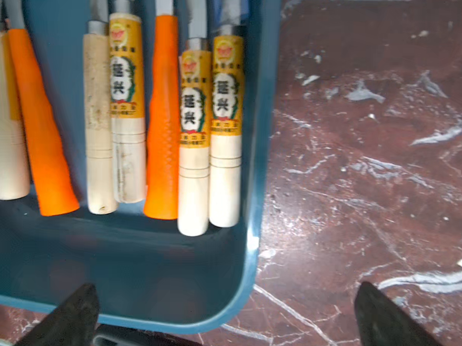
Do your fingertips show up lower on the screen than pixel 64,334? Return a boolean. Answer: False.
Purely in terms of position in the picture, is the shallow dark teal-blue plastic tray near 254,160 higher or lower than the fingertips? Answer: The shallow dark teal-blue plastic tray near 254,160 is higher in the picture.
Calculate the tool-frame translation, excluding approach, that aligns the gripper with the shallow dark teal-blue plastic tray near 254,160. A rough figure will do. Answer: It's 0.01 metres to the right and 0.02 metres up.
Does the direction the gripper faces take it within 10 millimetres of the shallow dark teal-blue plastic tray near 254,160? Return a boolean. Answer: False
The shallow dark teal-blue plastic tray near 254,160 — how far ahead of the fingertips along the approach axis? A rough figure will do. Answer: I'd say 0.05 metres.
